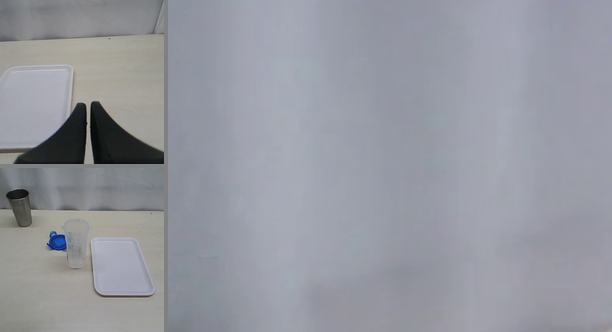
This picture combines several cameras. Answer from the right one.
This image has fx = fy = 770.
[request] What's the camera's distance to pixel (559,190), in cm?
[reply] About 69.8 centimetres
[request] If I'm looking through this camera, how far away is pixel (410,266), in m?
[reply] About 0.658 metres
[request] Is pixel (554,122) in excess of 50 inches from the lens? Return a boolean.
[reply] False
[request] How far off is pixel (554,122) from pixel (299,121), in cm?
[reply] About 23.5 centimetres
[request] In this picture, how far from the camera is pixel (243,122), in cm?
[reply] About 55.8 centimetres
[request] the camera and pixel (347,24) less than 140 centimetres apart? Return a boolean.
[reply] True
